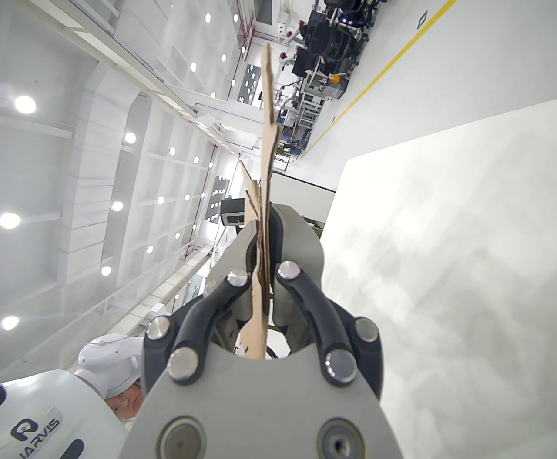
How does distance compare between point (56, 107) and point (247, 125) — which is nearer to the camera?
point (56, 107)

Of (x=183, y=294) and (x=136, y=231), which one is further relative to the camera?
(x=183, y=294)

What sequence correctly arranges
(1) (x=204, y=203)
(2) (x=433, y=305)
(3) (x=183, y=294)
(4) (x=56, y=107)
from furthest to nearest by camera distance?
(1) (x=204, y=203), (3) (x=183, y=294), (4) (x=56, y=107), (2) (x=433, y=305)

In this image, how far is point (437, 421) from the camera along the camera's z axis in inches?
6.76

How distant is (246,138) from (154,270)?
4618 millimetres

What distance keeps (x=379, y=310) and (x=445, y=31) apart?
205.3 cm

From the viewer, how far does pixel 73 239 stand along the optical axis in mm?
3595

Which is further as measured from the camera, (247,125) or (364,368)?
(247,125)

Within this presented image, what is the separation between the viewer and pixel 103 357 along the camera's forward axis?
43.2 centimetres

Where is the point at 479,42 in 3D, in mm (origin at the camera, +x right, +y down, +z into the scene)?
(1113, -949, 998)

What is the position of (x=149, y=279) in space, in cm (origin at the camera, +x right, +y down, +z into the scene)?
(-350.8, 175.3, 553.0)

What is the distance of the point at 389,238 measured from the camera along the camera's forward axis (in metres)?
0.342

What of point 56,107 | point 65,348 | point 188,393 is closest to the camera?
point 188,393

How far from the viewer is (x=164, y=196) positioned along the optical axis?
5419 millimetres

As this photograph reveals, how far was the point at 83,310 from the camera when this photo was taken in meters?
3.916

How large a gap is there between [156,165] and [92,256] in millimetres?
2389

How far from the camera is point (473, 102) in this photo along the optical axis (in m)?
0.974

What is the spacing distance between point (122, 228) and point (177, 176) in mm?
1995

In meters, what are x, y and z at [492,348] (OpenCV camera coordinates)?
(0.179, 0.112, 0.151)

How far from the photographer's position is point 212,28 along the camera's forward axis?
14.331 feet

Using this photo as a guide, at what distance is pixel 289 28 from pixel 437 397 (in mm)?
7077

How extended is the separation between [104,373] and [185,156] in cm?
606.4

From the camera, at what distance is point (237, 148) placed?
21.467 feet
